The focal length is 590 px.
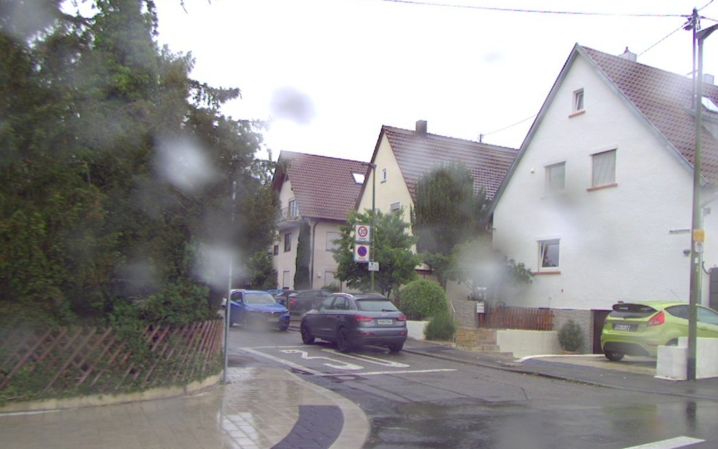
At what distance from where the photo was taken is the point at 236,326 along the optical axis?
21780 millimetres

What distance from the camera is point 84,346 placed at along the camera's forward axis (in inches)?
268

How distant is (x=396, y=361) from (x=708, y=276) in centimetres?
1060

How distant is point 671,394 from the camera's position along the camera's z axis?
11.4 metres

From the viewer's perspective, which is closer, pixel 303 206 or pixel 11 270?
pixel 11 270

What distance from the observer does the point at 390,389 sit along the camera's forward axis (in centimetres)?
1537

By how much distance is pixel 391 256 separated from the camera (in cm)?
2209

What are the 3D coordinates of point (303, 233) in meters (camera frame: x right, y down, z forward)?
(-4.04, 0.64, 42.35)

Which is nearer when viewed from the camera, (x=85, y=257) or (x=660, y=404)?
(x=85, y=257)

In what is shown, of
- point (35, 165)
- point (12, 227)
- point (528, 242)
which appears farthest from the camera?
point (528, 242)

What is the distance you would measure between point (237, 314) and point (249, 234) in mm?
13869

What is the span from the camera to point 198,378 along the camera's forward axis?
27.2 feet

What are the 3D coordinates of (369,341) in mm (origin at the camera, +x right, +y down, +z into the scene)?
(295, 3349, 17515)

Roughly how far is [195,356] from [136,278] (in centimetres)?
143

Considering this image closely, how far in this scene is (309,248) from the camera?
42830 millimetres

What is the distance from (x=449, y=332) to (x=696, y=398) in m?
8.45

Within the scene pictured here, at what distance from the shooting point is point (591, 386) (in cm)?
1037

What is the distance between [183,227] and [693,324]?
469 inches

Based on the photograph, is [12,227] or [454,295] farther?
[454,295]

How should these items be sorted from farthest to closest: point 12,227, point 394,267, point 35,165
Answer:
point 394,267, point 35,165, point 12,227

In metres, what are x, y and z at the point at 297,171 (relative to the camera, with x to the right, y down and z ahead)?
(-4.76, -3.87, 45.53)

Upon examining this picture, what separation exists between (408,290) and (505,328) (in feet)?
11.7

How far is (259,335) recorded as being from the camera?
18.2 metres
